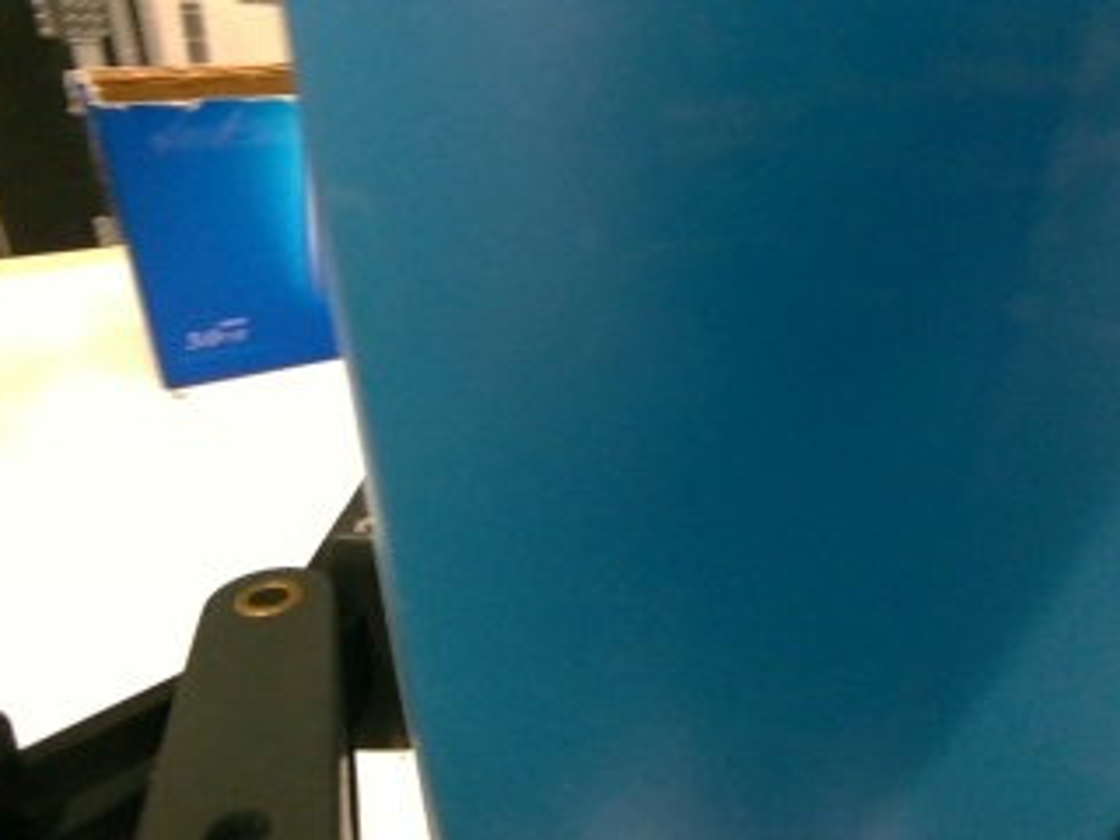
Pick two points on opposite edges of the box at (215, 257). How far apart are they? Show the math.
True span ≈ 17.2 cm
Edge pixels: (179, 70), (237, 372)
Span in pixels = √((237 - 179)² + (372 - 70)²) = 308 px
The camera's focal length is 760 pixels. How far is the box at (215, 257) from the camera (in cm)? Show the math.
Distance from the camera = focal length · true span / span in pixels = 760 · 17.2 / 308 = 42.4 cm
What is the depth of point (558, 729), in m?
0.06
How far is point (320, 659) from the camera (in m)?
0.07
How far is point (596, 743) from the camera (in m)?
0.06
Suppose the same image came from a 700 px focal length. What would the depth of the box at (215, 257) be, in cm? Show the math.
Distance from the camera = focal length · true span / span in pixels = 700 · 17.2 / 308 = 39.1 cm
